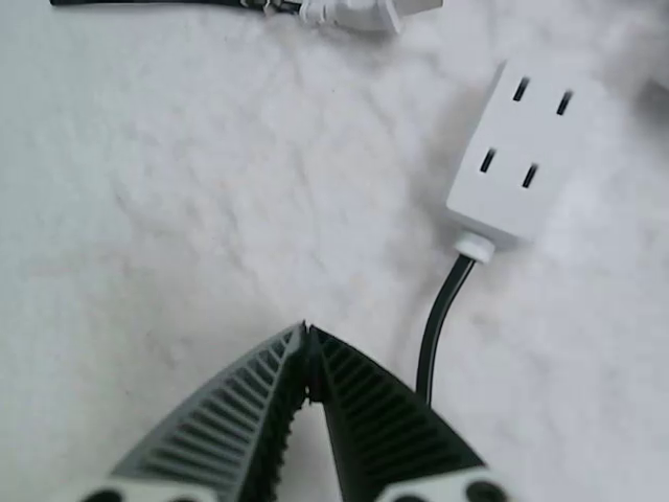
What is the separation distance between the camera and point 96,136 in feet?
0.590

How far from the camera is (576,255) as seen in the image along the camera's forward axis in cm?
13.0

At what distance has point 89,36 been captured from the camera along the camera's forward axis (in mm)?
186

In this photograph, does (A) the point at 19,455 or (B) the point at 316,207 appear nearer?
(B) the point at 316,207

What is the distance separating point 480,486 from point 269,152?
11.7 centimetres

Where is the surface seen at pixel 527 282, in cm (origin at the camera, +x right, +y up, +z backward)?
(5.7, -1.0, -13.3)

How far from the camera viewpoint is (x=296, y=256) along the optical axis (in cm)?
15.3

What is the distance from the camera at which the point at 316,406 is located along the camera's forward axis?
0.144 metres

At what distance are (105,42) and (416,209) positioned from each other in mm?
137

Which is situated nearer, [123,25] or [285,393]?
[285,393]

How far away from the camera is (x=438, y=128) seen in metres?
0.144

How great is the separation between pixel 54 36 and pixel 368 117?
0.136m

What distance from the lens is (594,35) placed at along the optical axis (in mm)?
134

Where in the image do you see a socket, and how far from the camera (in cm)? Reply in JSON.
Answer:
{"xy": [517, 146], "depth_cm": 12.1}

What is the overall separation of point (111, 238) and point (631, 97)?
17.1 cm

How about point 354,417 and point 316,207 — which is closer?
point 354,417

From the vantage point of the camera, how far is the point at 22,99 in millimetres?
192

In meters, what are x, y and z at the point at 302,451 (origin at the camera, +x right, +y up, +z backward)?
(-0.006, -0.062, -0.143)
